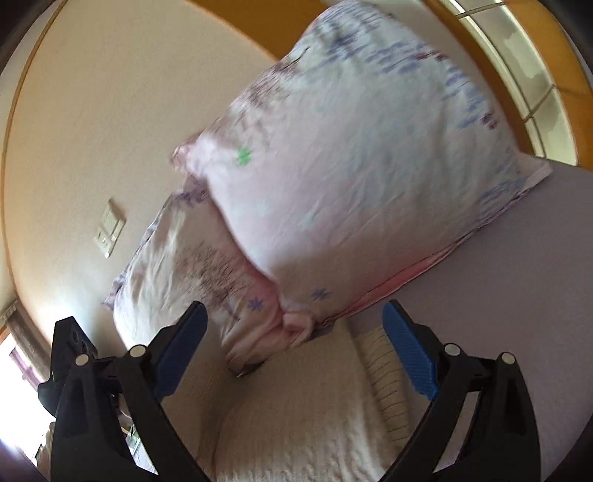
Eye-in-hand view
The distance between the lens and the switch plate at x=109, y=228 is 48 cm.
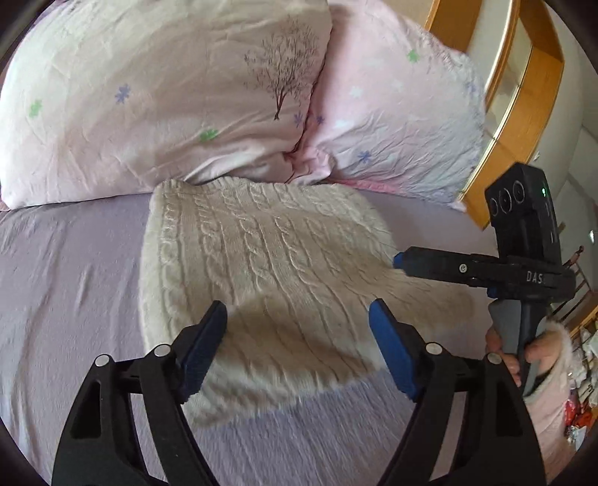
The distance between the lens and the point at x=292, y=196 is 25 cm.
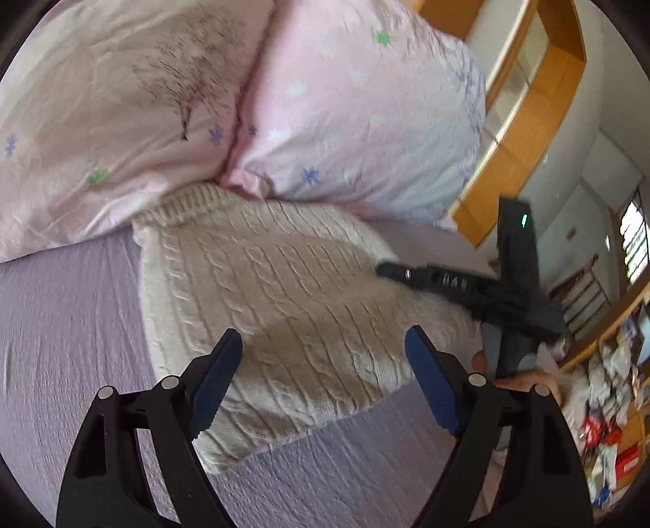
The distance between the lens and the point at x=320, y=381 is 14 cm.
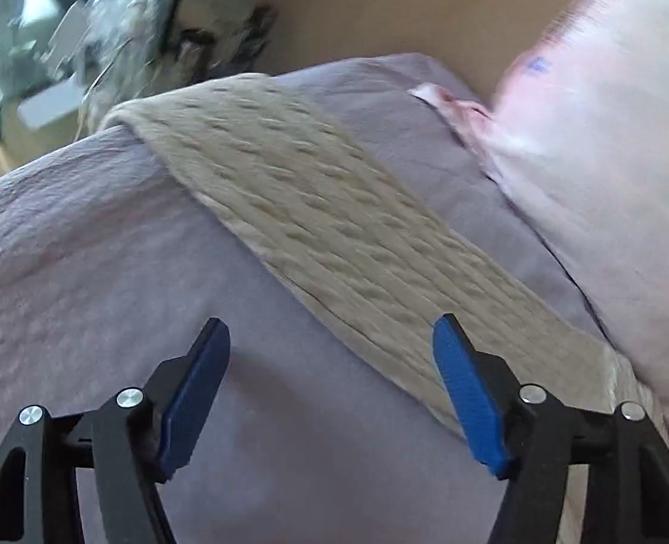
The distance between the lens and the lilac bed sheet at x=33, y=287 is 9 cm.
